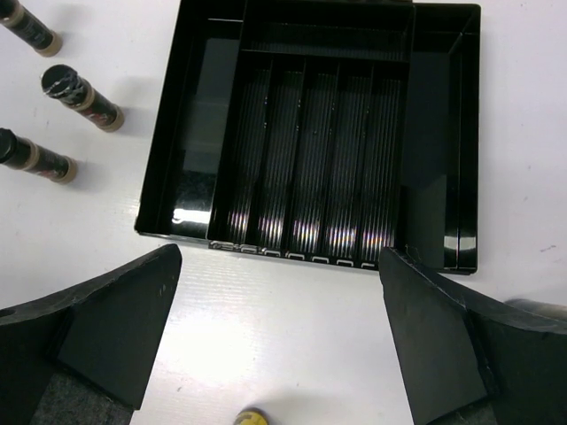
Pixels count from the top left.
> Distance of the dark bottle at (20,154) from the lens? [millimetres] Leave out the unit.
386
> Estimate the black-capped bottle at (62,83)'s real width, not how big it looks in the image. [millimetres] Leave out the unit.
34
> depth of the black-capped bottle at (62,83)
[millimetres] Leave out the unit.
382
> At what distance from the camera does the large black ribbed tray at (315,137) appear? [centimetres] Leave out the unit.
45.4
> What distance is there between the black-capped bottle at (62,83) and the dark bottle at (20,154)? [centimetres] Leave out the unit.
9.2
